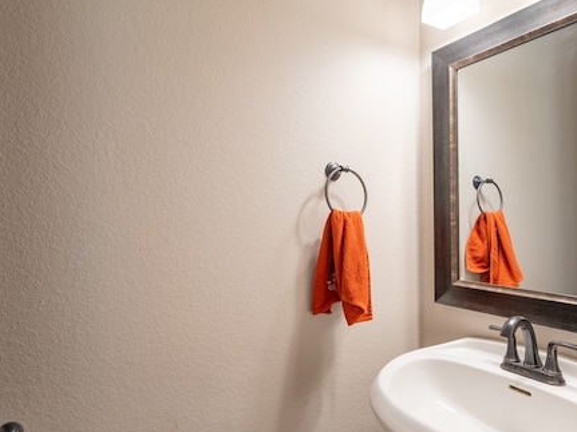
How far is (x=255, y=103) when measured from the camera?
109cm

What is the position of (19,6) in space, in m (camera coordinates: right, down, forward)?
(-0.59, -0.46, 0.88)

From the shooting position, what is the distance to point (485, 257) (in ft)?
3.71

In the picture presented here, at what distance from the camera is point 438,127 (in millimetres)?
1265

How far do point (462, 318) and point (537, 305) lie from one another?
26cm

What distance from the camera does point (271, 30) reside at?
1.12 meters

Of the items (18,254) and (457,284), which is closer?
(18,254)

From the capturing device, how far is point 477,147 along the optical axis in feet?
3.83

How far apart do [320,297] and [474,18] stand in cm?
102

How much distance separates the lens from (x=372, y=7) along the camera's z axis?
128 cm

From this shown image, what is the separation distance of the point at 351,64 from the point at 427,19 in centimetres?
28

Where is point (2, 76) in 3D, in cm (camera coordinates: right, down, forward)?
(-62, -30, 87)

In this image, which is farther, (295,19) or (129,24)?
(295,19)

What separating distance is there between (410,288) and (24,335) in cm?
113

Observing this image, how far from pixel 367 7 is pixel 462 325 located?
3.70 ft

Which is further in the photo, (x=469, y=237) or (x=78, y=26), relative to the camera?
(x=469, y=237)

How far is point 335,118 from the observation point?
1201 mm

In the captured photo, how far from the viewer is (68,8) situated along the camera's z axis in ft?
3.01

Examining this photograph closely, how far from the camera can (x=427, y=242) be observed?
1.32 meters

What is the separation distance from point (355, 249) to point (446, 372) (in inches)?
17.2

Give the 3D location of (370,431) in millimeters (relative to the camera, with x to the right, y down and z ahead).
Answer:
(283, 735, 1229)
